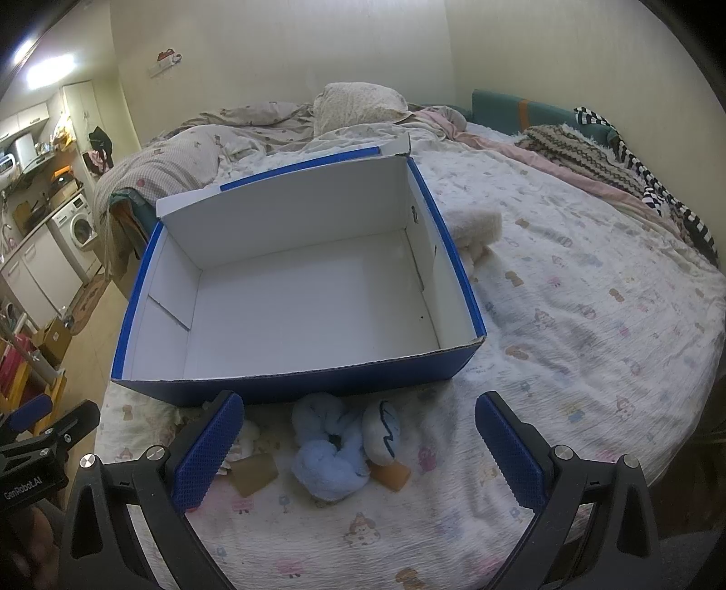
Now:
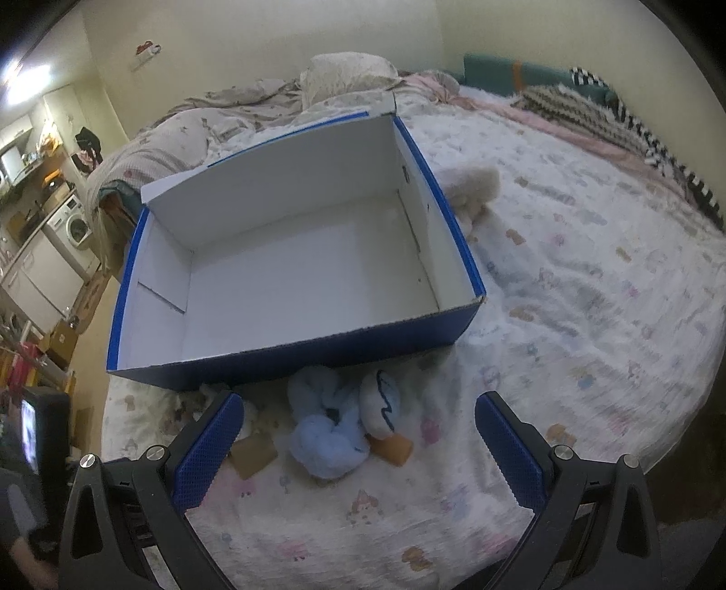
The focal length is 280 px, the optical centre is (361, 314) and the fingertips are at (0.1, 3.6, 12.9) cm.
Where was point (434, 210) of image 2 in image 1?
[441, 252]
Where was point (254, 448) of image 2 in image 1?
[255, 468]
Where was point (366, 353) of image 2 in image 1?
[370, 385]
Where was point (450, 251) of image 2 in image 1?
[455, 293]
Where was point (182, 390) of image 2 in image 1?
[183, 405]
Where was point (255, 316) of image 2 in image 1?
[260, 341]
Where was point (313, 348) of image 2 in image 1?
[319, 378]
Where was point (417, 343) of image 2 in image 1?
[418, 377]
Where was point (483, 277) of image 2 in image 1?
[483, 318]
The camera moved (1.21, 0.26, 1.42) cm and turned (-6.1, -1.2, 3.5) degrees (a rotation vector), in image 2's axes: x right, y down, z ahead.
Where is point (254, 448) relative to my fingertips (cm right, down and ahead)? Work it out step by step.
Same point in image 1: (255, 468)
Lens distortion: significant, but it mostly cancels in the depth
With the camera's turn undone = (255, 468) rotated by (6.1, 1.2, -3.5) degrees = (275, 436)
Disparity in x = 275 − 254 = 21 px
Pixels from centre = 275 − 361 = -86 px
Depth = (focal length × move right − pixels from centre × move ahead) ÷ disparity = (280 × 1.21 − (-86) × 1.42) ÷ 21 = (338.8 − (-122.12)) ÷ 21 = 460.92 ÷ 21 = 21.9 cm
Right of the camera ≈ -9.7 cm
Down from the camera ≈ 12.1 cm
Offset = (right, down, depth) − fingertips = (-9.7, 12.1, 21.9) − (0.1, 3.6, 12.9) = (-9.8, 8.5, 9.0) cm
Would the fingertips close on that exact spot? no
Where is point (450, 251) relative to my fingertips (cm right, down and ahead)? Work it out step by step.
Same point in image 1: (455, 293)
Lens distortion: too large to triangulate
Estimated depth ≈ 19.9 cm
Right of the camera ≈ 6.7 cm
Down from the camera ≈ -4.7 cm
Offset = (right, down, depth) − fingertips = (6.7, -4.7, 19.9) − (0.1, 3.6, 12.9) = (6.6, -8.3, 7.0) cm
Would the fingertips close on that exact spot? no
